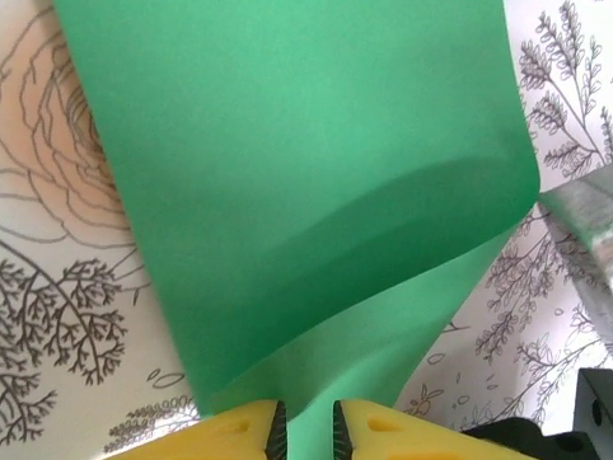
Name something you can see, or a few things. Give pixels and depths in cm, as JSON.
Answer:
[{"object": "paper", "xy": [296, 123], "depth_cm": 9.8}]

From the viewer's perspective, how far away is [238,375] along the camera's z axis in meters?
0.102

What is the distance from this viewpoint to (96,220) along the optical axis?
0.082 metres

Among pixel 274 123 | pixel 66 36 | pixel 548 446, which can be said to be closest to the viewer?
pixel 66 36

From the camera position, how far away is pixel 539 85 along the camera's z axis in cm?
13.8

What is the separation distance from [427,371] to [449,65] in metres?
0.082

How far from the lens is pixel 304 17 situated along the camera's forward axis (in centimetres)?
9.4

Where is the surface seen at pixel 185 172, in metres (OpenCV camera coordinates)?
(-0.022, -0.010, 0.088)

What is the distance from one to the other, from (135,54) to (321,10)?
0.037 meters

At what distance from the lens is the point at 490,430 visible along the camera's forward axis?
127 mm

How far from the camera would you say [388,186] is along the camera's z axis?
11.3cm

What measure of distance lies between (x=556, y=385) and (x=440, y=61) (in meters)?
0.136

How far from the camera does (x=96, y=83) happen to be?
7.7 centimetres

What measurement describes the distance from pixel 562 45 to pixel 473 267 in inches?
2.70

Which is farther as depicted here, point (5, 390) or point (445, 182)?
point (445, 182)

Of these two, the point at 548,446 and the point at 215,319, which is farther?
the point at 548,446

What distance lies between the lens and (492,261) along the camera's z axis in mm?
138

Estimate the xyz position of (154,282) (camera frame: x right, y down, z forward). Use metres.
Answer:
(-0.028, 0.010, 0.090)
